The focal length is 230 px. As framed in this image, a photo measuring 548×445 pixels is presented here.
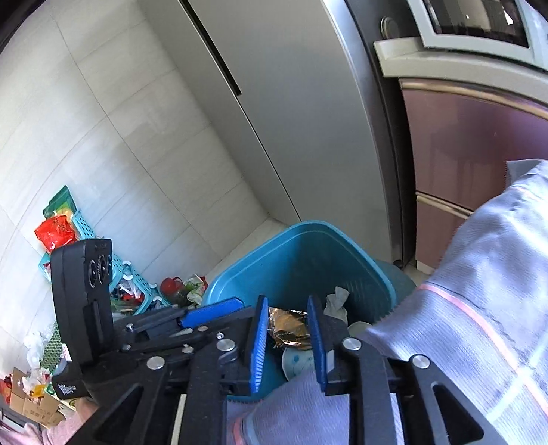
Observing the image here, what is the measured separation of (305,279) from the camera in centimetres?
34.8

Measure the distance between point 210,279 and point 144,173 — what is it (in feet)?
2.488

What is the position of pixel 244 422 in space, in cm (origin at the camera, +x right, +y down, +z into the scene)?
(-2.1, 12.7, 10.5)

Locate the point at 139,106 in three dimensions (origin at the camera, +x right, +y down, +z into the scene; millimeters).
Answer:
(-668, -596, 896)

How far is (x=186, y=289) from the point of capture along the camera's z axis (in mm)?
1247

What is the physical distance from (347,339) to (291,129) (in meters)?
0.692

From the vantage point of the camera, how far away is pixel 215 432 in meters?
0.037

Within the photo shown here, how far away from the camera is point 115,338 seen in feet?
0.368

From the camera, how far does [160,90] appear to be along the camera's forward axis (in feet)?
3.028

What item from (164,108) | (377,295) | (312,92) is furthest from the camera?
(164,108)

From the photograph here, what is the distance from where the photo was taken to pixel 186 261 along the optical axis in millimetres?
1318

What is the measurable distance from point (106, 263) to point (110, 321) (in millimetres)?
39

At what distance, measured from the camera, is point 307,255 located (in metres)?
0.323

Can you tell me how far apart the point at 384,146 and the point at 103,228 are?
50.90 inches

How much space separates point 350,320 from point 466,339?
0.266 meters

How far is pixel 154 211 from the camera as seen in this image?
3.675ft

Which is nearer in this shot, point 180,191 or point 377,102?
point 377,102

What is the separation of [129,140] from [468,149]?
130.0 cm

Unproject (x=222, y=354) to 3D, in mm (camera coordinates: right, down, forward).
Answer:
(-18, 45, 68)

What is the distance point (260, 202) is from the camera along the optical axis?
142.3 cm

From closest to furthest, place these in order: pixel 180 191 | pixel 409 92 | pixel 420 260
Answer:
1. pixel 409 92
2. pixel 420 260
3. pixel 180 191

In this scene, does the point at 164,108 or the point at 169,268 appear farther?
the point at 169,268

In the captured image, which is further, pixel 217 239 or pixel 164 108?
pixel 217 239
